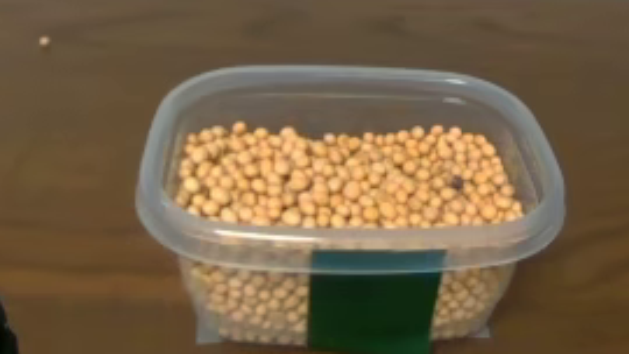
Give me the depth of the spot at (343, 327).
approximately 28.5 cm

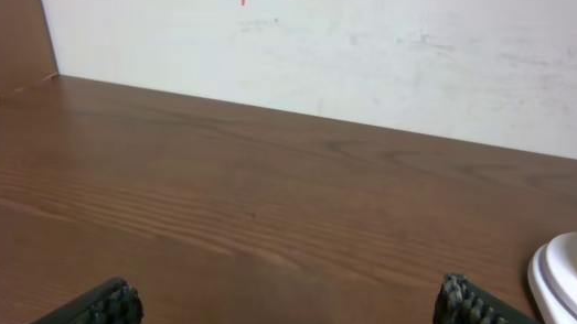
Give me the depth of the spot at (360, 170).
approximately 47.5 cm

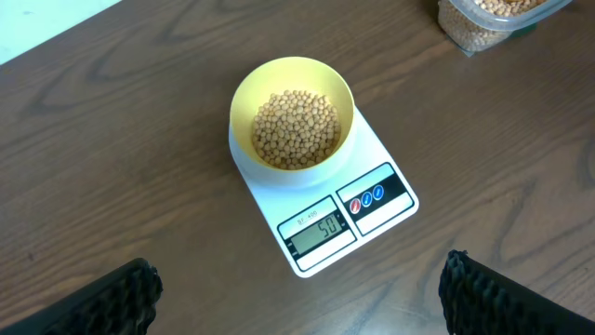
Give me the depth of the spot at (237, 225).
approximately 34.5 cm

